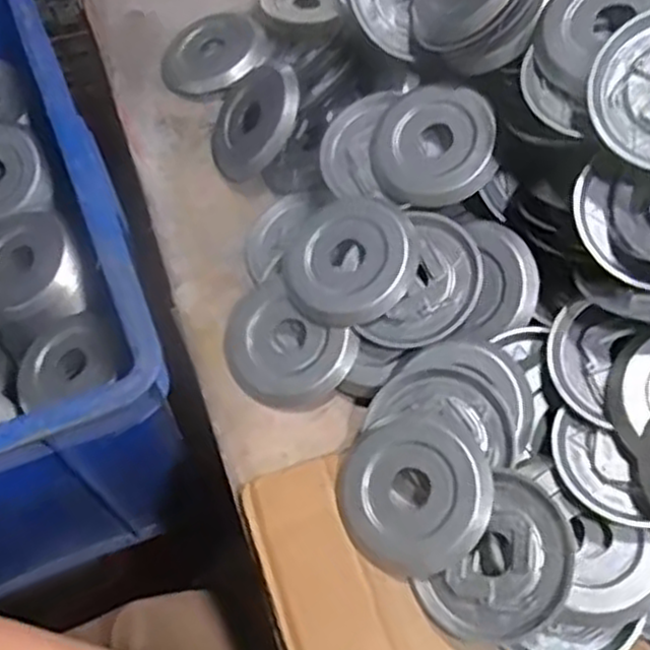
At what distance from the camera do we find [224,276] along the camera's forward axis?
1.726ft

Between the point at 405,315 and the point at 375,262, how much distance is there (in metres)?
0.038

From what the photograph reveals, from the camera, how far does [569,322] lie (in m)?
0.433

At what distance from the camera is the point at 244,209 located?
553mm

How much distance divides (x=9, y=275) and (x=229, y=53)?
23.8 cm

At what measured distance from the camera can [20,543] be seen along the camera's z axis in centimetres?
59.3

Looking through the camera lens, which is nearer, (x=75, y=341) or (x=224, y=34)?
(x=75, y=341)

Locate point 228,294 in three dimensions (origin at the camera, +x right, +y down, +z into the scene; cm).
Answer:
(-6.4, -2.0, 51.8)

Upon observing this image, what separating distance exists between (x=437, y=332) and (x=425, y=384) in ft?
0.116

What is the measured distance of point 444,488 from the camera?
0.412 m

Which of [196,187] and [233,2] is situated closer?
[196,187]

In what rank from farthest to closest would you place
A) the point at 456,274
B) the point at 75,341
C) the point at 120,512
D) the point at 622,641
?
the point at 120,512 → the point at 75,341 → the point at 456,274 → the point at 622,641

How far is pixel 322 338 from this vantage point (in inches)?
18.72

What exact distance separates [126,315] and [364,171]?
0.584ft

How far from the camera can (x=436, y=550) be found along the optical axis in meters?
0.403

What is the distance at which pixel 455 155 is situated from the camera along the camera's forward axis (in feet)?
1.599

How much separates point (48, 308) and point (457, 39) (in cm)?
32.6

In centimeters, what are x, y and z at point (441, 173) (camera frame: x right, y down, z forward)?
(7.3, -9.5, 48.8)

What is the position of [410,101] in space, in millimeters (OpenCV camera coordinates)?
(56, -147, 512)

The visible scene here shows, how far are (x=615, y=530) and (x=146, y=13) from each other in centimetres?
55.2

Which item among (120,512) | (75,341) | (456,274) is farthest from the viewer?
(120,512)

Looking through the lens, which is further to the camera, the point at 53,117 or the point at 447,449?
the point at 53,117

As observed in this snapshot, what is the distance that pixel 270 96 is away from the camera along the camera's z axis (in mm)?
545
